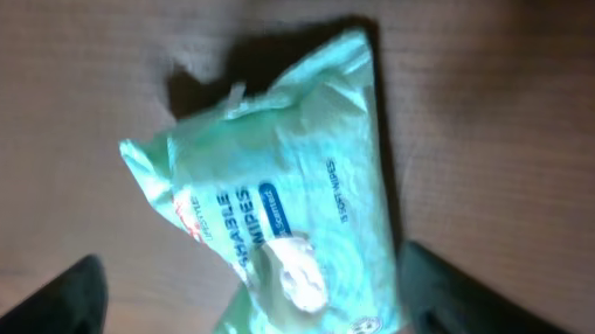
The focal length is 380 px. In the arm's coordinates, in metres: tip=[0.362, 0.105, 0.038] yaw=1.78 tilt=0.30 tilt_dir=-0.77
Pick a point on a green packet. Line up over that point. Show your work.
Green packet: pixel (258, 175)
Where the gripper would land: (256, 234)
Offset right in the image ≈ -0.001 m
Offset up in the image ≈ 0.016 m
Image right, in the arm's axes = (cos(yaw), sin(yaw)) = (cos(1.78), sin(1.78)) = (-0.208, 0.978)
Image up, in the arm's axes = (-sin(yaw), cos(yaw)) = (-0.978, -0.208)
Move = offset right × image right + offset up × image up = -0.001 × (-0.208, 0.978) + 0.016 × (-0.978, -0.208) = (-0.015, -0.004) m
Goal = tip + move = (0.362, 0.105) + (-0.015, -0.004) = (0.347, 0.101) m
Length of the move = √((-0.015)² + (-0.004)²) = 0.016 m
Lined up to begin with (within 0.02 m)? 0.016 < 0.02, so yes
